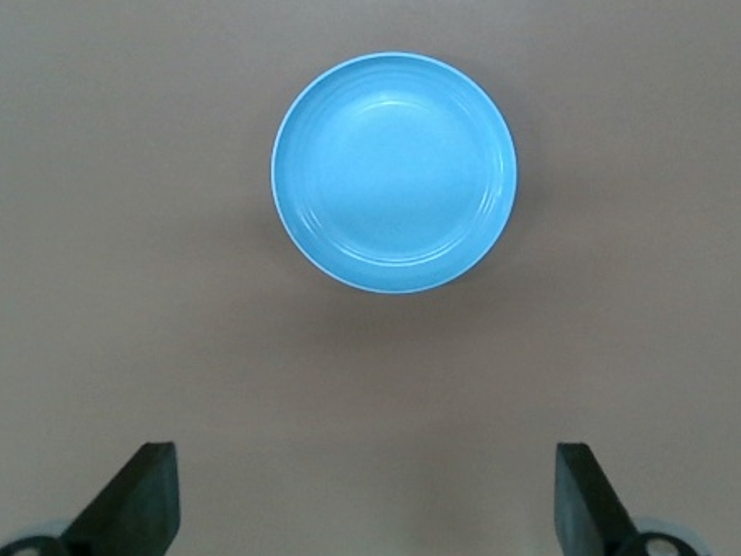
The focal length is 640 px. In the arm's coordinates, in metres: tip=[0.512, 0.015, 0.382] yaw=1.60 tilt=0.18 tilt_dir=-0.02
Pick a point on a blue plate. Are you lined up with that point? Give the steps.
Blue plate: at (394, 164)
Going straight down, the gripper lands at: (399, 167)
Gap right in the image ≈ -0.004 m
Gap up in the image ≈ 0.002 m
Image right, in the arm's axes = (cos(yaw), sin(yaw)) = (cos(1.60), sin(1.60)) = (-0.029, 1.000)
Image up, in the arm's axes = (-sin(yaw), cos(yaw)) = (-1.000, -0.029)
Move = gap right · image right + gap up · image up = -0.004 · (-0.029, 1.000) + 0.002 · (-1.000, -0.029) = (-0.002, -0.004) m
New position = tip + move = (0.512, 0.015) + (-0.002, -0.004) = (0.510, 0.011) m
Distance to move = √((-0.002)² + (-0.004)²) = 0.004 m
Lined up (within 0.02 m)? 0.004 < 0.02, so yes
